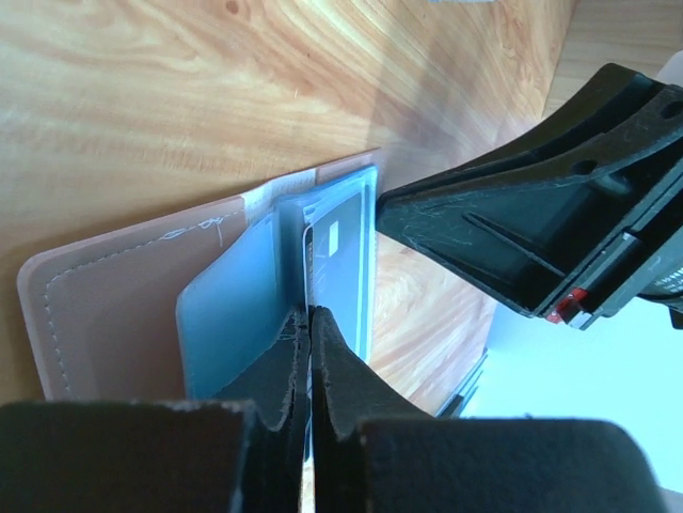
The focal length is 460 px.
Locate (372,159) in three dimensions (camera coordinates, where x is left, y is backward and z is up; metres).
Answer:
(-0.013, -0.201, 0.042)

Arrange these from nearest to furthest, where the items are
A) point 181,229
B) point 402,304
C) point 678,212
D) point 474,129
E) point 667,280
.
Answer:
point 181,229
point 678,212
point 667,280
point 402,304
point 474,129

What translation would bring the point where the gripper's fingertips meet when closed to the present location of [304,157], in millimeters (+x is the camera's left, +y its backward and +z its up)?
(2, -5, 52)

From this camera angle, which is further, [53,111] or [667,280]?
[667,280]

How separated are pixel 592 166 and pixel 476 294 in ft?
1.252

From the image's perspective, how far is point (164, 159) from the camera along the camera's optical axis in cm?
10.4

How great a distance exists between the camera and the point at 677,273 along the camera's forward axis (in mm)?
202

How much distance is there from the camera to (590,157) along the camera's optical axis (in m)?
0.178

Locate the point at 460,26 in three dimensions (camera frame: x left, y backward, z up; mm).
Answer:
(-64, -252, 124)

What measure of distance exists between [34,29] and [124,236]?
0.042 meters

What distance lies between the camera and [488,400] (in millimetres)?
816

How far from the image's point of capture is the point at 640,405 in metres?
0.710

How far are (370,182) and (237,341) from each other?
9.2 centimetres

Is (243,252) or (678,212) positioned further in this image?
(678,212)

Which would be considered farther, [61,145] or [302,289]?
[302,289]

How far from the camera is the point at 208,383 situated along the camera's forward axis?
0.119 meters

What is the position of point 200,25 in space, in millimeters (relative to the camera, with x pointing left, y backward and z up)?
(32, -103, 52)

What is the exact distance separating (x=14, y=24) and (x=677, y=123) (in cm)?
19.2

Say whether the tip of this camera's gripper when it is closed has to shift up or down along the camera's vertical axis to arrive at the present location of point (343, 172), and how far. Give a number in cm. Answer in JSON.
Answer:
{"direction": "up", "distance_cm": 5.1}

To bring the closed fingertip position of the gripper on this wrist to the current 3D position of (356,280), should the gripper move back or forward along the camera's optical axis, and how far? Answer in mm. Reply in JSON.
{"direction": "forward", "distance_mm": 33}

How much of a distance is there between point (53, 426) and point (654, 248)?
0.686ft

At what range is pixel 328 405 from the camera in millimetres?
74

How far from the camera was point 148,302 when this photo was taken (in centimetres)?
10.6

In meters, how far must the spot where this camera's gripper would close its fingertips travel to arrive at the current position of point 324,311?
0.013

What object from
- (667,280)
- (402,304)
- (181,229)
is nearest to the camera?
(181,229)

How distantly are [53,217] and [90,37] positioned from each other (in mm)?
34

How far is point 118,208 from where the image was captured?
96 mm
